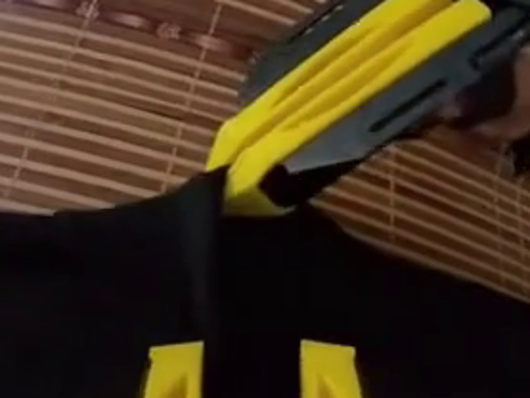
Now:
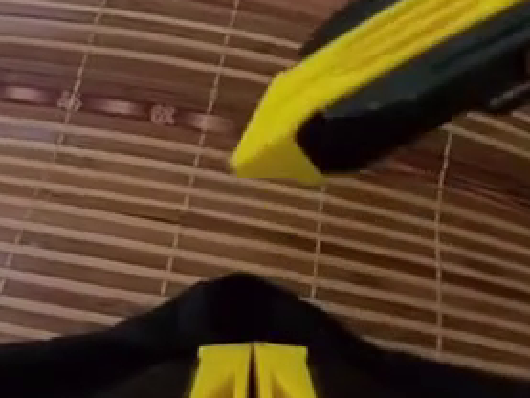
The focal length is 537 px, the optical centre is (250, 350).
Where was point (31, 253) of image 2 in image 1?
[51, 131]
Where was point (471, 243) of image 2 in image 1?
[420, 166]
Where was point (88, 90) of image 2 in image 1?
[105, 3]
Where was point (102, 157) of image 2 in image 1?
[116, 59]
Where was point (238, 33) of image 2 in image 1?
out of view
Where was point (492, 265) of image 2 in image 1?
[437, 185]
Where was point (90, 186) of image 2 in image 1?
[105, 81]
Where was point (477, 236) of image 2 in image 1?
[425, 161]
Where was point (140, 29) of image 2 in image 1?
out of view
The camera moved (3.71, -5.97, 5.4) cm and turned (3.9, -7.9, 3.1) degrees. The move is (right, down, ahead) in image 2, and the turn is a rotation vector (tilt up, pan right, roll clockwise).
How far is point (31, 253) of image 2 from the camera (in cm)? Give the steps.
Match in image 1: (51, 131)
Lens distortion: too large to triangulate
Estimated depth ≈ 30.2 cm
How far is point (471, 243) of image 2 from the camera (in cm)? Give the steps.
Match in image 1: (420, 166)
Lens distortion: too large to triangulate
Estimated depth ≈ 35.9 cm
